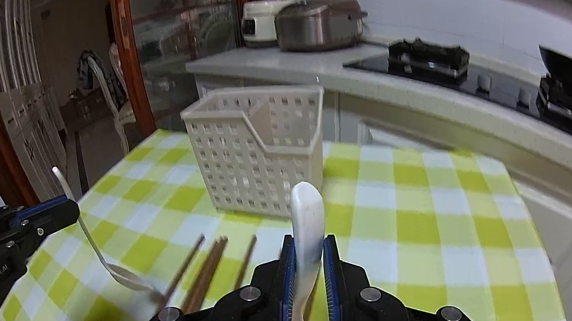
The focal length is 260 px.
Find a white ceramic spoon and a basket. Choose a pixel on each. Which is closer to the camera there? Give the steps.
White ceramic spoon: at (310, 230), depth ≈ 11.6 cm
Basket: at (256, 140), depth ≈ 26.6 cm
Depths: 11.6 < 26.6
Answer: white ceramic spoon
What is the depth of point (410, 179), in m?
0.390
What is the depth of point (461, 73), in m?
0.580
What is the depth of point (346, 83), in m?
0.553
